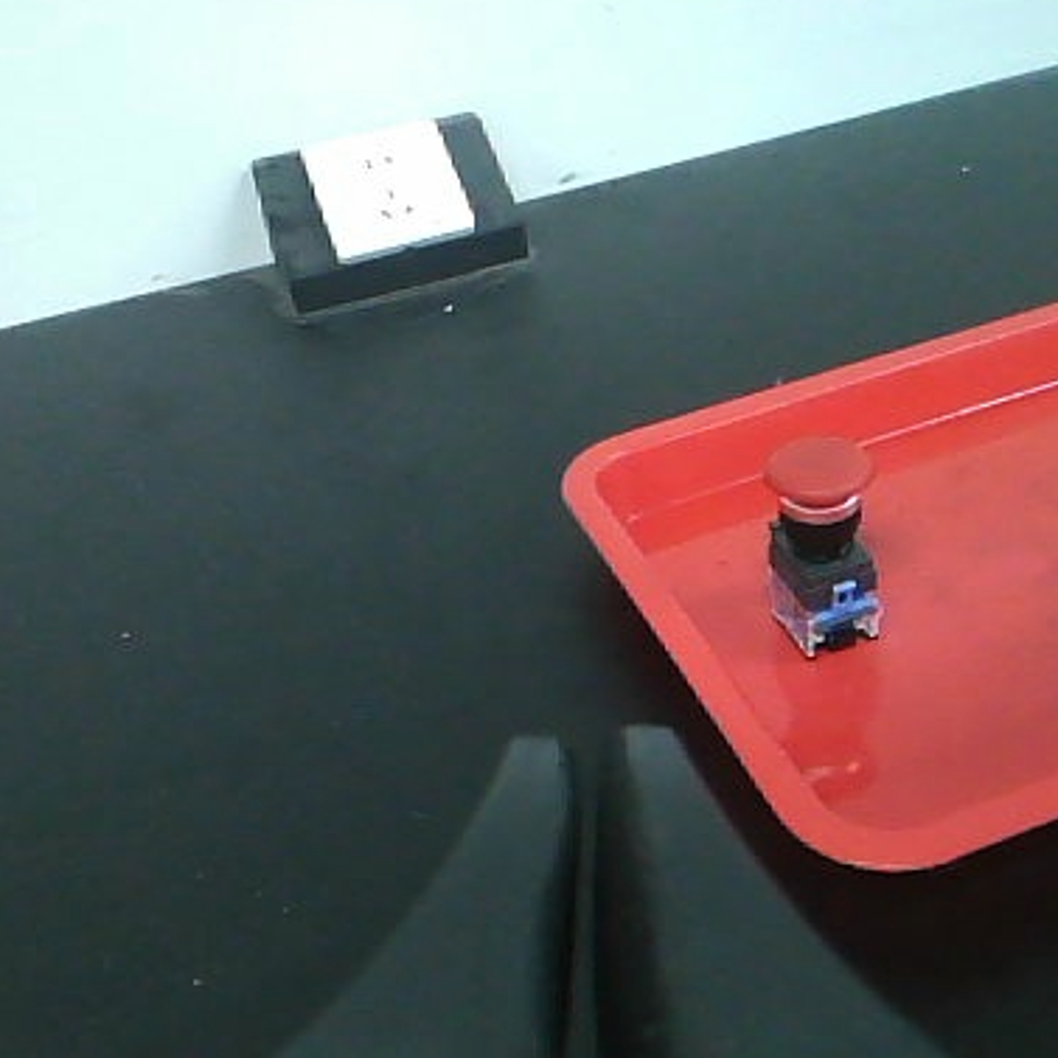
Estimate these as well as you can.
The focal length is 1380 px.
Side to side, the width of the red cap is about 3 cm.
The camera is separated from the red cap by 48 cm.
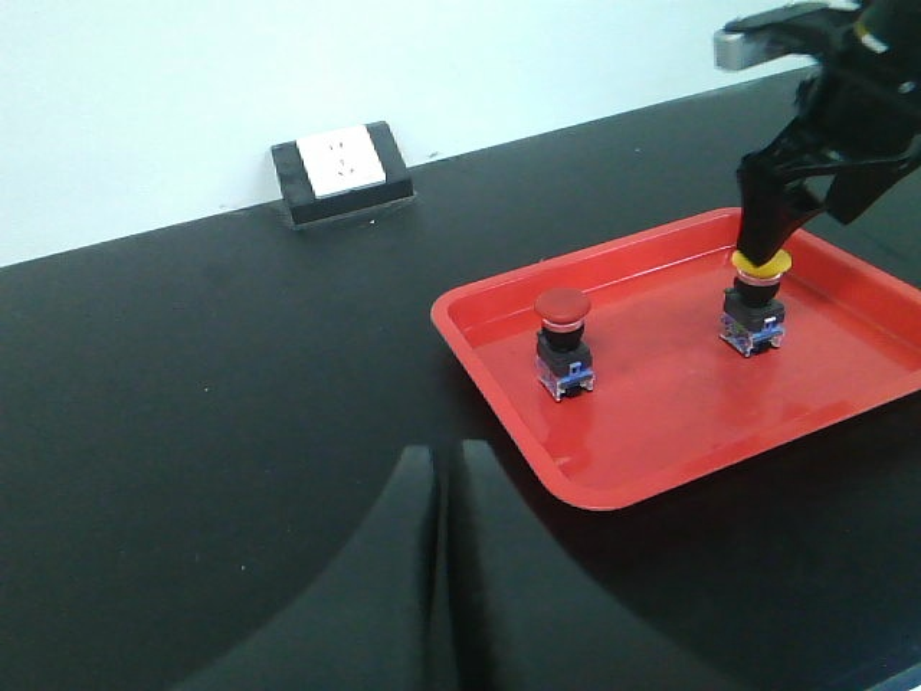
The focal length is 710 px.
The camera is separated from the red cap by 48 cm.
